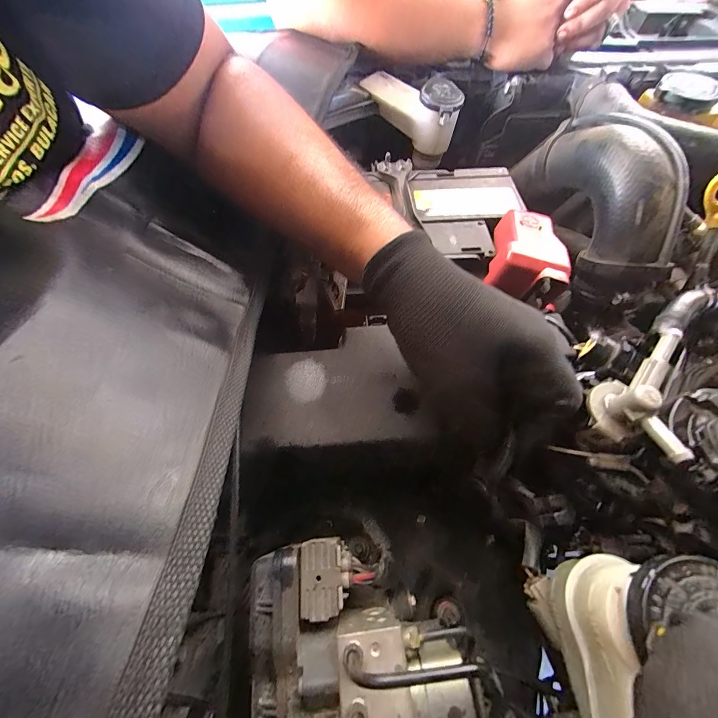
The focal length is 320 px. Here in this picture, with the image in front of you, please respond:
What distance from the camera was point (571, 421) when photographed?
194mm

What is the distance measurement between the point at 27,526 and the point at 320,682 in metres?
0.161

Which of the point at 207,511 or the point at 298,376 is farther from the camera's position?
the point at 298,376

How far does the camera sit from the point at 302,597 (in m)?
0.192

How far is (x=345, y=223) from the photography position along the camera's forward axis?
201mm

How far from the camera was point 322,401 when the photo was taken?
0.249 metres

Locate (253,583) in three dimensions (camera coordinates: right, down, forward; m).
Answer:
(-0.062, 0.133, 0.189)

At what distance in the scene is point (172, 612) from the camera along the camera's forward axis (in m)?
0.098

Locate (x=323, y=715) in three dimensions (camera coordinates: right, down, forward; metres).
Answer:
(-0.019, 0.188, 0.169)

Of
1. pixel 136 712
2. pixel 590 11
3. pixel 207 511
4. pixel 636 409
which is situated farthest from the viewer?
pixel 590 11

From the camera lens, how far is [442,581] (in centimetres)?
30.2

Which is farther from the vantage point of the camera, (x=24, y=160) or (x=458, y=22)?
(x=458, y=22)

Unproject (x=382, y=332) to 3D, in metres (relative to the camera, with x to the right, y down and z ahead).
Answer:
(0.021, -0.022, 0.276)

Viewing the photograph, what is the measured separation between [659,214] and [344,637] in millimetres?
426

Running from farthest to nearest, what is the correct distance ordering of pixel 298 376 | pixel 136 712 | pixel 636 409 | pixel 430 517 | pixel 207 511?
1. pixel 430 517
2. pixel 298 376
3. pixel 636 409
4. pixel 207 511
5. pixel 136 712

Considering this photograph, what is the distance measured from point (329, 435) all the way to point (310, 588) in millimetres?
94

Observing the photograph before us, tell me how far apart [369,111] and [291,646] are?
1.784 ft

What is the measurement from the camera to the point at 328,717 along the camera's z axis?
0.169 metres

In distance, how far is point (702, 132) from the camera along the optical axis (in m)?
0.370

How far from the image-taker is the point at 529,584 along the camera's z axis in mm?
198

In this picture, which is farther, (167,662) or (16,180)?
(16,180)

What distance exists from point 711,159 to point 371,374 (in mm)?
471

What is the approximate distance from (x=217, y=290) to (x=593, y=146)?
15.83 inches
